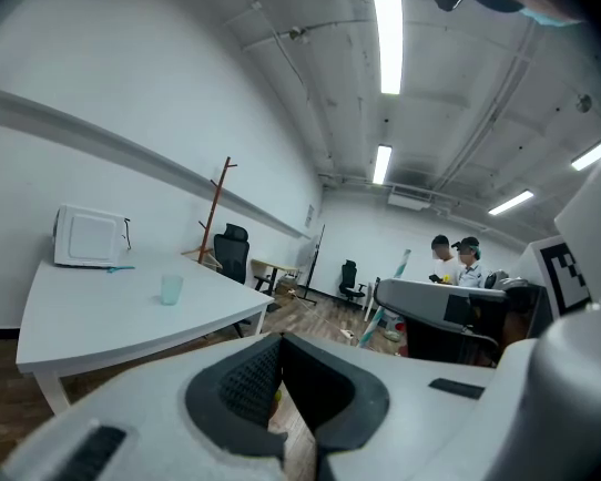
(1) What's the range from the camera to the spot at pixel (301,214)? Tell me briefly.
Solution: Approximately 3.78 meters.
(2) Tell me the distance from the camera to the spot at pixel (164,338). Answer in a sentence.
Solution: The depth is 0.31 meters.
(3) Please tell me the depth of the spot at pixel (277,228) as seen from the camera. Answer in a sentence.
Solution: I'd say 3.26 meters.
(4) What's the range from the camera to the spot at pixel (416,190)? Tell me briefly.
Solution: Close to 3.59 meters.
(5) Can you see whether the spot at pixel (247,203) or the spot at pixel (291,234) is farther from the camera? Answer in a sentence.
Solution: That would be the spot at pixel (291,234).
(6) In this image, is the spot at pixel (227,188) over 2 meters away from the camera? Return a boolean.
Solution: False
